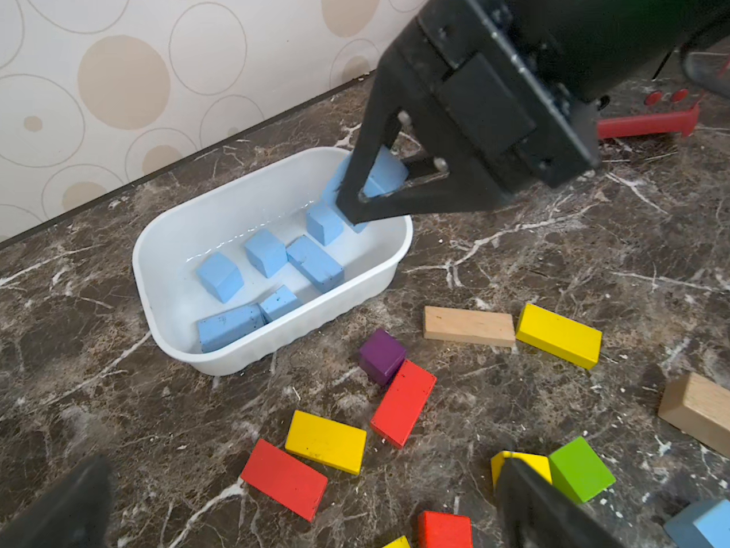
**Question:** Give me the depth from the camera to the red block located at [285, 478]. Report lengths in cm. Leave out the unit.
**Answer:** 28.8

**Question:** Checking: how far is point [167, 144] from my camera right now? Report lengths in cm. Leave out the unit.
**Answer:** 49.7

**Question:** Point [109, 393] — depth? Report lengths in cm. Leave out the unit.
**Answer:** 32.5

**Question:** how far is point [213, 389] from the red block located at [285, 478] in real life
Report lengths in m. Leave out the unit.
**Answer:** 0.099

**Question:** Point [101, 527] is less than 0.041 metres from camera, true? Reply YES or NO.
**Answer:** NO

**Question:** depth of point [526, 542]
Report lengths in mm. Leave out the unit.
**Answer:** 92

